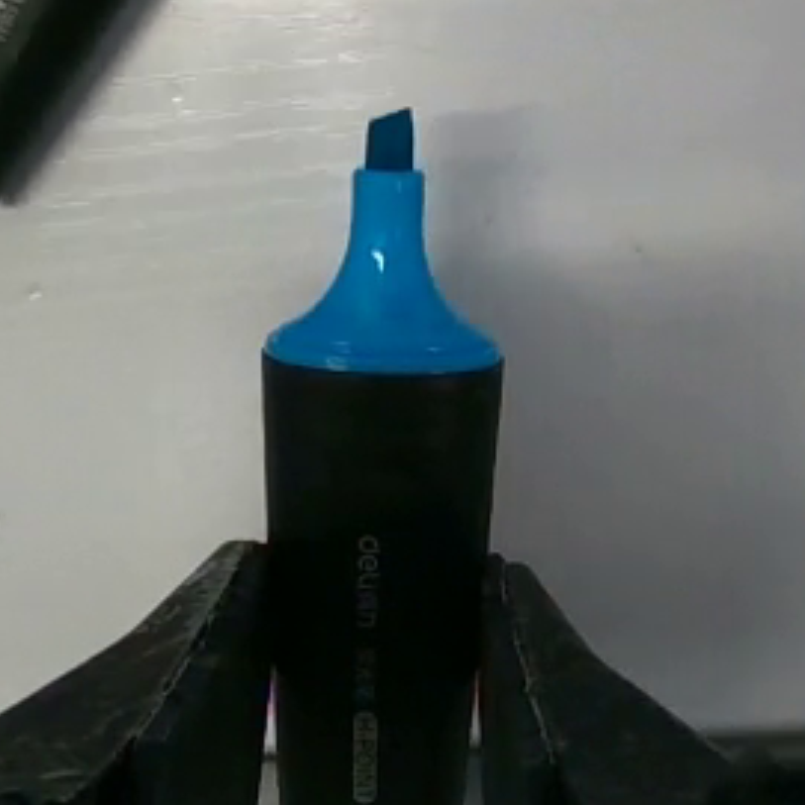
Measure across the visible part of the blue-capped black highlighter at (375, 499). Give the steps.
Real size ≈ 2.6 cm
Endpoints: (268, 499), (491, 499)
Size in pixels = 491 − 268 = 223 px
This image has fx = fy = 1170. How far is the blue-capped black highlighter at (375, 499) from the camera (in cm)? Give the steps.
Distance from the camera = focal length × real size ÷ size in pixels = 1170 × 2.6 ÷ 223 = 13.6 cm
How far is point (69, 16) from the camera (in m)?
0.14
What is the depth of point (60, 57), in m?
0.14
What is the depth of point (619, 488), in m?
0.17
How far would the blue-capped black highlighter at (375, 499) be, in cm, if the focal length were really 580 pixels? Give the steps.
Distance from the camera = focal length × real size ÷ size in pixels = 580 × 2.6 ÷ 223 = 6.8 cm
